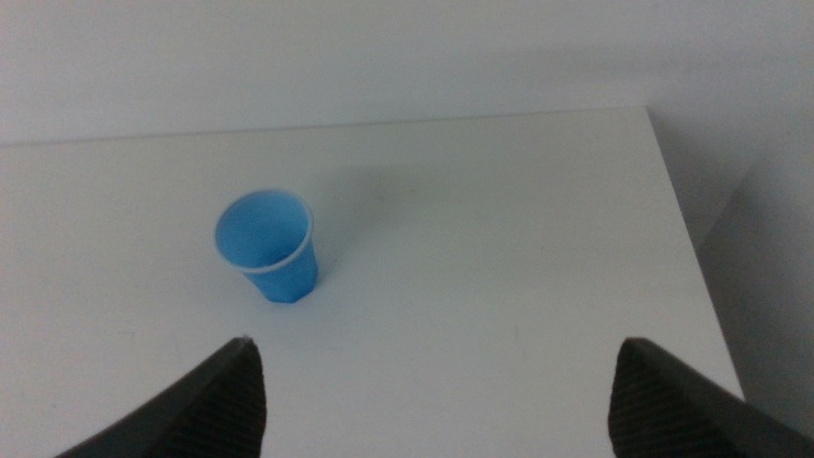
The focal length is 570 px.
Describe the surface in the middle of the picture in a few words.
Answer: A plain, pale tabletop
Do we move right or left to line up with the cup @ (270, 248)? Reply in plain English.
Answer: Relative to my fingers, the cup @ (270, 248) is on my left.
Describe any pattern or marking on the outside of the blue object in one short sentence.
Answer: It is a plain, solid blue with no visible pattern.
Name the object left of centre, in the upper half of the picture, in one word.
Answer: Cup
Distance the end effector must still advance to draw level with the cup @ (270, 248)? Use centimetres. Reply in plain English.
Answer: The remaining forward travel before the fingers are even with the cup @ (270, 248) is 34.1 cm.
